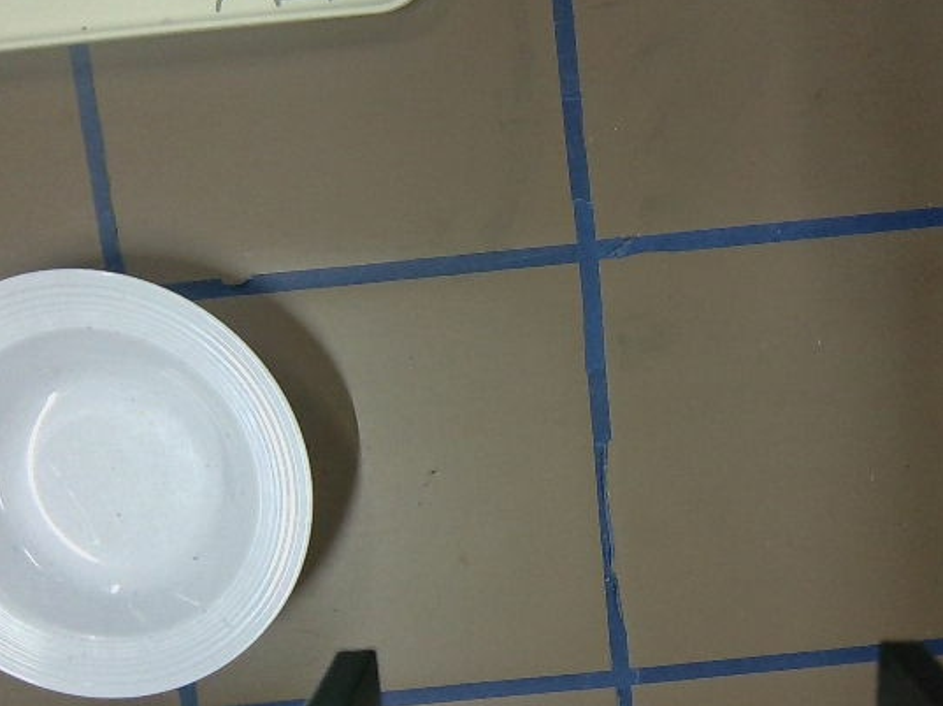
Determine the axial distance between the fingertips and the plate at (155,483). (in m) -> Roughly 0.273 m.
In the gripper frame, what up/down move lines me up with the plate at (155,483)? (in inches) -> Down by 1.1 in.
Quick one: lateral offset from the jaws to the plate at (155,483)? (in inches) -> Left by 9.1 in.
